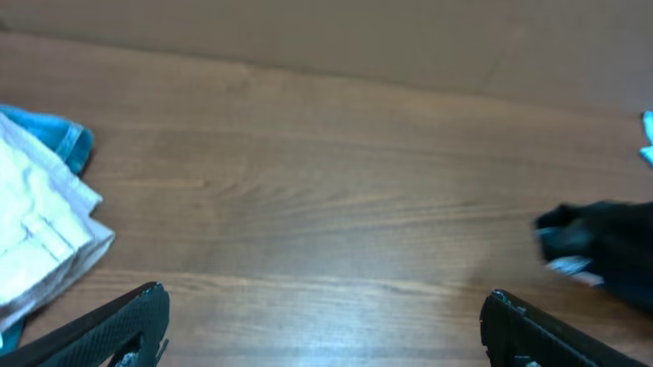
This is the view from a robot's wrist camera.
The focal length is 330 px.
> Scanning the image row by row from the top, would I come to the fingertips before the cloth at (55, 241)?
no
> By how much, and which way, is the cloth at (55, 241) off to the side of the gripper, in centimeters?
left by 22.9
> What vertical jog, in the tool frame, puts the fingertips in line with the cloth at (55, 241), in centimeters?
down by 9.3
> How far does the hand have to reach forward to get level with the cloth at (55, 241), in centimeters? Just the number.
15.6
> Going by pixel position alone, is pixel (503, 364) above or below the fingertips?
below
